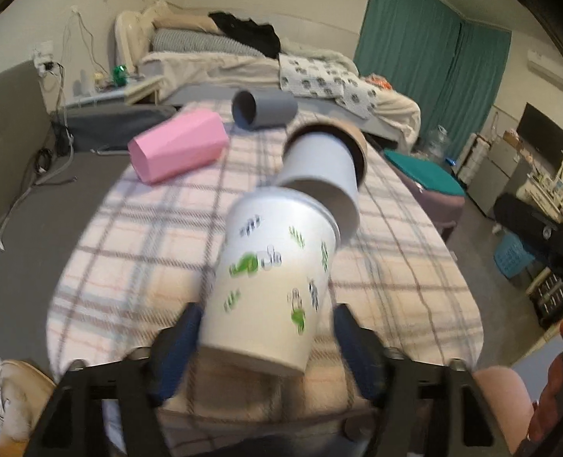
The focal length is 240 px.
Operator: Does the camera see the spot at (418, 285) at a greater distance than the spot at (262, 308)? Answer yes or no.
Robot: yes
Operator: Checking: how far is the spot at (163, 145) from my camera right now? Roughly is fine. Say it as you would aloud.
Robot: one hundred ninety-six millimetres
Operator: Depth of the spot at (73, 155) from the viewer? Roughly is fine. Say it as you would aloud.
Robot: five hundred eighty-two millimetres
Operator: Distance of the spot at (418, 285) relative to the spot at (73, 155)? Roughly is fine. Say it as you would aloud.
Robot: one thousand eleven millimetres
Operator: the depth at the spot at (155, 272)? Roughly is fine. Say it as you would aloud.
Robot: one hundred forty-eight millimetres
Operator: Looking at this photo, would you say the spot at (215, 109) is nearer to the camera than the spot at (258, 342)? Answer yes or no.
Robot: no
